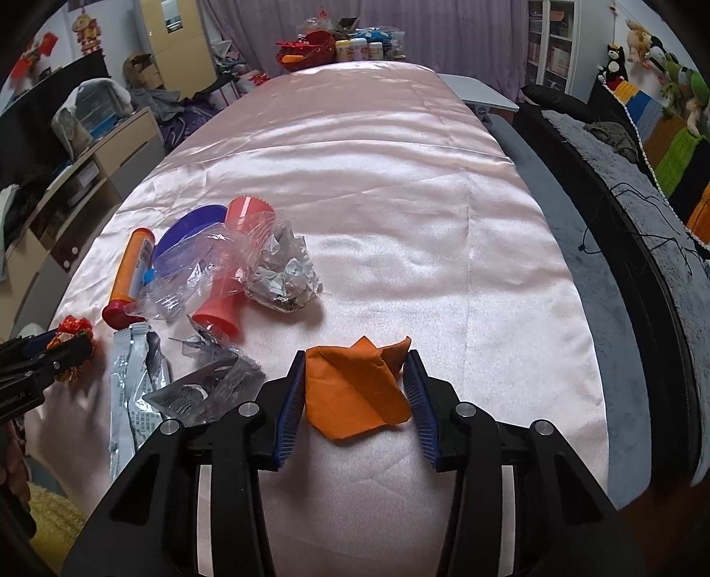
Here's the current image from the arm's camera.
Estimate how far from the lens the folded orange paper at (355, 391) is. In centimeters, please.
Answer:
11.2
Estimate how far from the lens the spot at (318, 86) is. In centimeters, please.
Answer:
47.7
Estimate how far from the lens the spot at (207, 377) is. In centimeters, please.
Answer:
10.5
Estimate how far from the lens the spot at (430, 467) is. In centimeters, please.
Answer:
9.9
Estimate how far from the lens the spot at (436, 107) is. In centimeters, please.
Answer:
33.2
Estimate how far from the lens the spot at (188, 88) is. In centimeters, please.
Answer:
127.1
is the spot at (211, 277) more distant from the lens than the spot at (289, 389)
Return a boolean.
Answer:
true
